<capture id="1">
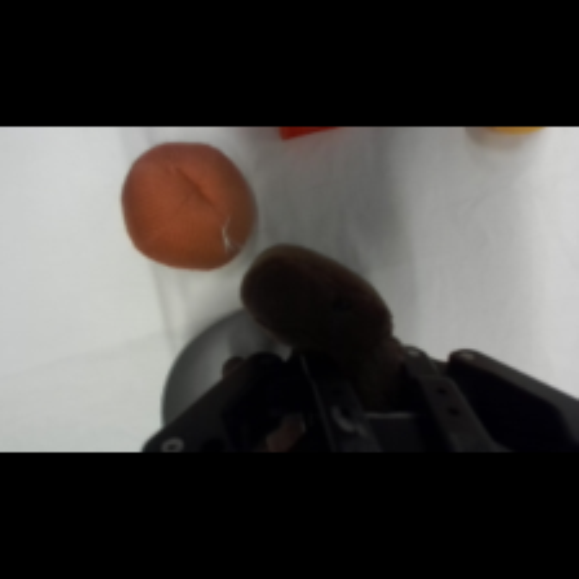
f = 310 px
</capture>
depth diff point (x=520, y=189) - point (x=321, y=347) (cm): 12.5
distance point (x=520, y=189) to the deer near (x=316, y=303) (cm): 23.1
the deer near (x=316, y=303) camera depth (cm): 12.5
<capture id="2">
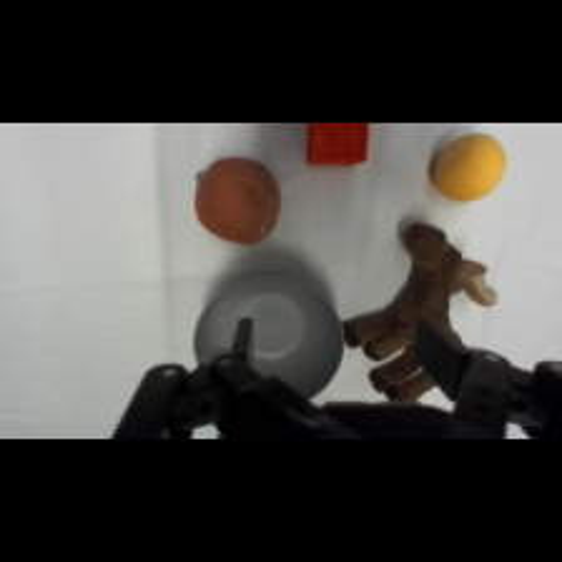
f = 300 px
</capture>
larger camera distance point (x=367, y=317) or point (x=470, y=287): point (x=367, y=317)
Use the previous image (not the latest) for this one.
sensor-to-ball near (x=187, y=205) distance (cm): 19.5
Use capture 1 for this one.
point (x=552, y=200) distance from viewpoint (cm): 25.0
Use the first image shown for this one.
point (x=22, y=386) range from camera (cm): 30.1
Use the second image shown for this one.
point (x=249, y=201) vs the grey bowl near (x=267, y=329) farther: grey bowl near (x=267, y=329)
